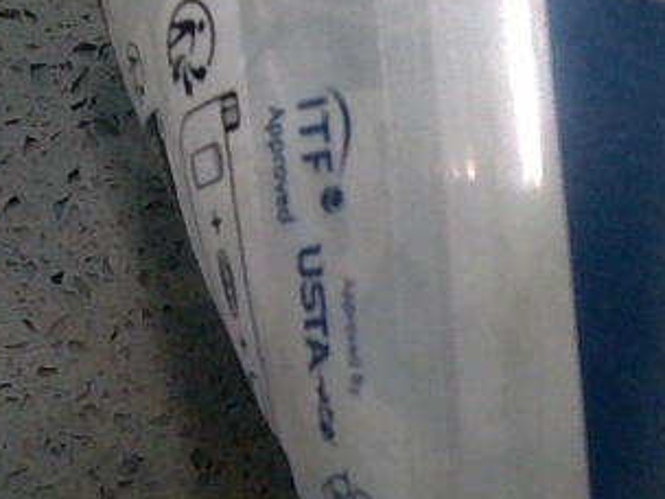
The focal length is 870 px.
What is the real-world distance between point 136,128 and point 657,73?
0.261 ft

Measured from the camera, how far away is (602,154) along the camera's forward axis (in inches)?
1.96

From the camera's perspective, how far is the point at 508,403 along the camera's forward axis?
5.0cm

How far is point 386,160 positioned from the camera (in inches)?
2.06

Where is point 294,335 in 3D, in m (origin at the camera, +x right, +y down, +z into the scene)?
(-0.002, 0.006, 0.057)

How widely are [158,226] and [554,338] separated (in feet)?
0.254

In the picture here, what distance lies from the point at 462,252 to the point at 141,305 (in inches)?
2.88

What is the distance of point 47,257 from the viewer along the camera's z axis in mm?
107

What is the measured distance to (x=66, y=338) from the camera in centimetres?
10.8

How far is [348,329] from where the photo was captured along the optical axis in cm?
5.4

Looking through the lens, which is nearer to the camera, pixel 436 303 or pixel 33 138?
pixel 436 303

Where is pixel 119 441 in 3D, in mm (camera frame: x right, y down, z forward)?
(-27, 25, 112)

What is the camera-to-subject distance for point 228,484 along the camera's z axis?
0.124 meters

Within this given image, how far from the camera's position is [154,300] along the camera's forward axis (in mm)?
117

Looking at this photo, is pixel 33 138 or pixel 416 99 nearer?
pixel 416 99

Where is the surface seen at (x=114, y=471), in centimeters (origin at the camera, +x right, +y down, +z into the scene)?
(-2.8, 2.8, 11.1)

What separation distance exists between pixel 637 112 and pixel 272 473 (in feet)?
0.306

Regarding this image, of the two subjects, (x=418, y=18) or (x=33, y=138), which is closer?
(x=418, y=18)

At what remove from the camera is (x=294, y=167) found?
0.184 ft
